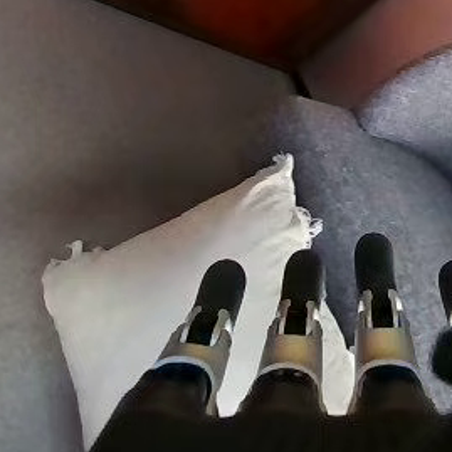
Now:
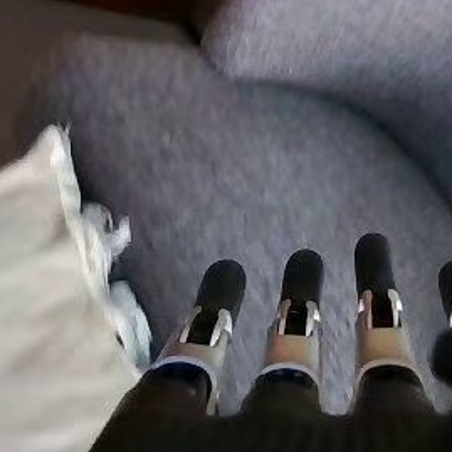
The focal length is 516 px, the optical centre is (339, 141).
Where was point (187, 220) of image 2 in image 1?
[358, 227]
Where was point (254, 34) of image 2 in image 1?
[393, 108]
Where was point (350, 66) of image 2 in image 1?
[444, 136]
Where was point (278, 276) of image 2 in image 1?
[405, 273]
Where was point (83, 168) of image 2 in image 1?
[297, 184]
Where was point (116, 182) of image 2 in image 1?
[316, 195]
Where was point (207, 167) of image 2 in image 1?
[366, 195]
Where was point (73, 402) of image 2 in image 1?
hidden
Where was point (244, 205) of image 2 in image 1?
[387, 224]
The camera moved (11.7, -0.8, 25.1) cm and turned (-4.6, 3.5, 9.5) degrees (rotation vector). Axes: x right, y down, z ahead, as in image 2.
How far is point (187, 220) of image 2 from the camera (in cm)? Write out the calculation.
Match in image 1: (358, 227)
Lens distortion: small
Without the rotation = (358, 227) rotated by (4.6, -3.5, -9.5) degrees = (337, 183)
Shift in x = 337 − 187 = 150 px
Pixels from centre = 337 − 339 = -2 px
Depth = (focal length × move right − pixels from centre × move ahead) ÷ shift = (516 × 11.7 − (-2) × 25.1) ÷ 150 = (6037.2 − (-50.2)) ÷ 150 = 6087.4 ÷ 150 = 40.6 cm
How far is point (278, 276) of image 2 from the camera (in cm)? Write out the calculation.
Match in image 1: (405, 273)
Lens distortion: small
Without the rotation = (405, 273) rotated by (4.6, -3.5, -9.5) degrees = (389, 219)
Shift in x = 389 − 278 = 111 px
Pixels from centre = 389 − 339 = 50 px
Depth = (focal length × move right − pixels from centre × move ahead) ÷ shift = (516 × 11.7 − 50 × 25.1) ÷ 111 = (6037.2 − 1255) ÷ 111 = 4782.2 ÷ 111 = 43.1 cm
